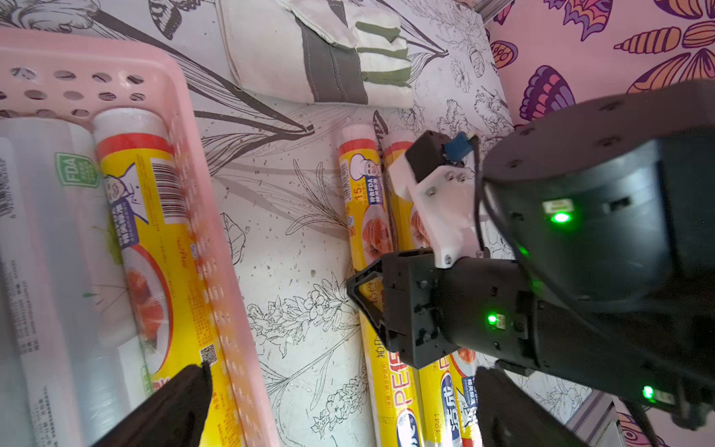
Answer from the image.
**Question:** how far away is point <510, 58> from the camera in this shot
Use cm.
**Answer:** The camera is 61.1 cm from point <510, 58>.

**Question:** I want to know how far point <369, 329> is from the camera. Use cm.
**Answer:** I'd say 24.7 cm.

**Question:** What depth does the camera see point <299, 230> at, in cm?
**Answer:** 25.8 cm or so.

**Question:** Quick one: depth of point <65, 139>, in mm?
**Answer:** Close to 148 mm.

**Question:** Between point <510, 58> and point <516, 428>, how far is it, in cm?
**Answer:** That's roughly 71.3 cm.

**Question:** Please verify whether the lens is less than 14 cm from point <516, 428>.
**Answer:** yes

